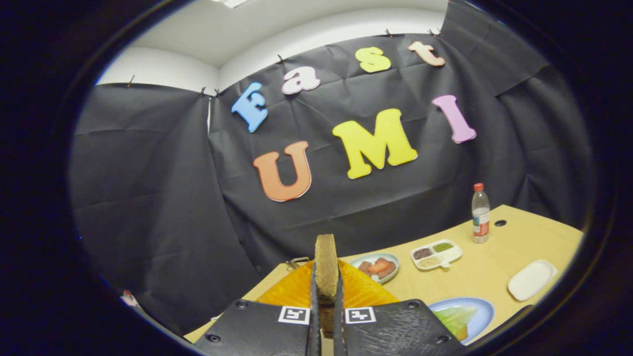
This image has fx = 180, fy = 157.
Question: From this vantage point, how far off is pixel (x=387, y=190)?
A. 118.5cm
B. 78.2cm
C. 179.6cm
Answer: B.

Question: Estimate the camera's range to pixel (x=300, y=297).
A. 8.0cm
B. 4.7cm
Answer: A.

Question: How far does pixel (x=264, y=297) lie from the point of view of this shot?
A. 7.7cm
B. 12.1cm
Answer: A.

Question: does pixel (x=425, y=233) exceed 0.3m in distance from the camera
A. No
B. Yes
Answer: B.

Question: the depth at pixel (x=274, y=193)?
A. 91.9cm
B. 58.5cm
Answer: A.

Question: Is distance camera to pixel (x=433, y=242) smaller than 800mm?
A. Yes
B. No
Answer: A.

